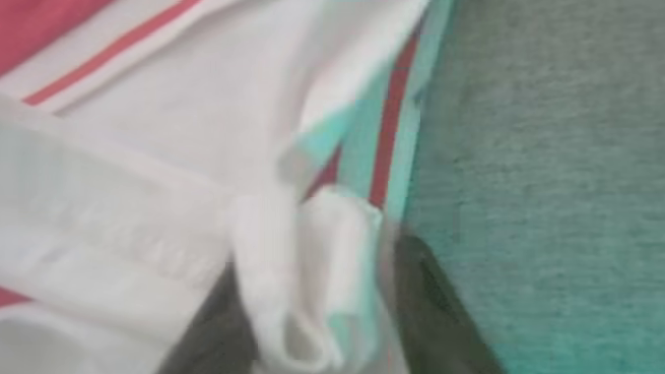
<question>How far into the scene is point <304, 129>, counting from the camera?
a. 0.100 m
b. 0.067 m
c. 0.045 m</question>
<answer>a. 0.100 m</answer>
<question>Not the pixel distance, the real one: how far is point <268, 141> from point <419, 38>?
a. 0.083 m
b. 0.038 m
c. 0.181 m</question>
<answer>b. 0.038 m</answer>
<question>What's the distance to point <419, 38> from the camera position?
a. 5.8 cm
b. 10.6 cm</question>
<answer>b. 10.6 cm</answer>
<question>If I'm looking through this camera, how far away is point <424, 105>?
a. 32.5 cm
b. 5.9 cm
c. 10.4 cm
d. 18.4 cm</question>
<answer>c. 10.4 cm</answer>
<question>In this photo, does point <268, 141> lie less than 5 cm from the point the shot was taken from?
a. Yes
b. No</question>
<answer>b. No</answer>
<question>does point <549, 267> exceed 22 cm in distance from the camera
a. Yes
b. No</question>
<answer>b. No</answer>
